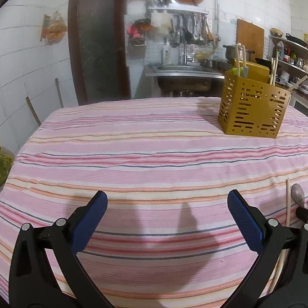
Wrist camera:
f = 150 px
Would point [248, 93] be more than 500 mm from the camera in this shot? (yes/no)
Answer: No
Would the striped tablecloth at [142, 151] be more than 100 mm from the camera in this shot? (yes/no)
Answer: Yes
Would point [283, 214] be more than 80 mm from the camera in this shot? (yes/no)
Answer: Yes
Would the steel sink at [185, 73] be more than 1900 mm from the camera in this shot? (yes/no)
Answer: No
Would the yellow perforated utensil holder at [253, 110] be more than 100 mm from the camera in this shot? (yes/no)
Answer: Yes
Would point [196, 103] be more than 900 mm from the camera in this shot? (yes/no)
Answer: No
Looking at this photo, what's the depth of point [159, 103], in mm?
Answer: Around 408 mm
